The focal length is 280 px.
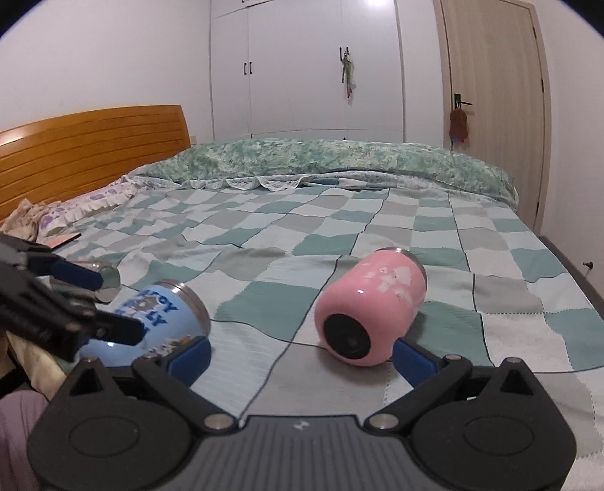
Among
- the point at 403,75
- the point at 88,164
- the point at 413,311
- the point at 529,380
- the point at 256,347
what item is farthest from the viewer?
the point at 403,75

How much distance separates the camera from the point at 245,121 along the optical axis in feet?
7.220

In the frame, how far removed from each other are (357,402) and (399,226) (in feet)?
1.516

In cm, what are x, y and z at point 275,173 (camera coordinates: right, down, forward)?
(-10.5, -39.0, 105.6)

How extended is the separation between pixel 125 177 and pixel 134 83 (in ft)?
3.209

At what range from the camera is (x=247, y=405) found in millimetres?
202

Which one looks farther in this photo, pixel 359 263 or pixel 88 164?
pixel 88 164

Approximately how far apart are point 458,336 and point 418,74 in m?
2.098

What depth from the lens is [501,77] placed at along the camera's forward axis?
4.188 ft

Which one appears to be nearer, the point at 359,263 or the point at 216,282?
the point at 359,263

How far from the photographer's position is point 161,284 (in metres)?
0.234

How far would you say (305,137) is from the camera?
2087 mm

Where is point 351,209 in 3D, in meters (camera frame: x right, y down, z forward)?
(0.128, -0.166, 0.716)

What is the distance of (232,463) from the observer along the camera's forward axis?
1.84 inches

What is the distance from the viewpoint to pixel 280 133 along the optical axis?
2148 mm

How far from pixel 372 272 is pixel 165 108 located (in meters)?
2.224

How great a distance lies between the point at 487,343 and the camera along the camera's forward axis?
23.4 cm

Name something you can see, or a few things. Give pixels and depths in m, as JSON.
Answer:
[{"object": "blue cup", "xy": [159, 325], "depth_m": 0.198}, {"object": "white wardrobe", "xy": [306, 68], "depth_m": 1.808}, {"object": "pink cup", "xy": [372, 314], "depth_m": 0.207}, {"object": "door", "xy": [495, 94], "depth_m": 1.370}, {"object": "wooden headboard", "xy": [91, 147], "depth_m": 1.207}]
